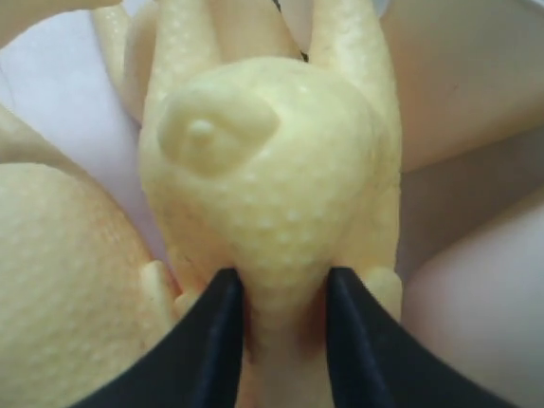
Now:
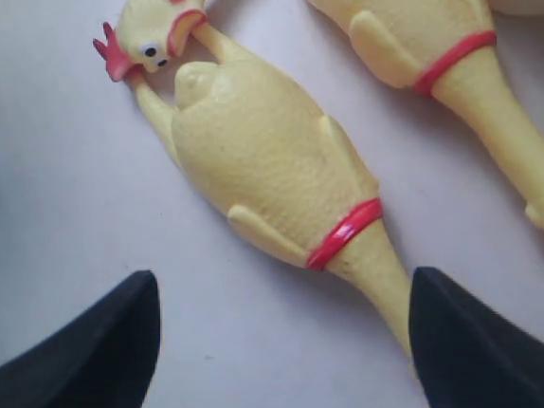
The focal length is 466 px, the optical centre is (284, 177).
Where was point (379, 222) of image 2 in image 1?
out of view
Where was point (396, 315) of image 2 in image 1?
out of view
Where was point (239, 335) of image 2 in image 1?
out of view
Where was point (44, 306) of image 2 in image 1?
out of view
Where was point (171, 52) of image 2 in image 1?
out of view
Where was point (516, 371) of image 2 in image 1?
on the gripper
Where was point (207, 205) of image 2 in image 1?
out of view
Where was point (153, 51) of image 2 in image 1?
out of view
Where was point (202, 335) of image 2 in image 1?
out of view
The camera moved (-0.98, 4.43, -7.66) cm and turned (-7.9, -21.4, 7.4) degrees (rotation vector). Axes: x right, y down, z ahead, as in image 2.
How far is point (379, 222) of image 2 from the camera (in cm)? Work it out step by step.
Match in image 1: out of view, so can't triangulate
Depth by eye ≈ 24.5 cm
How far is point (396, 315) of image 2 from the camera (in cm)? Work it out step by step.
Match in image 1: out of view, so can't triangulate
Depth by eye ≈ 23.3 cm
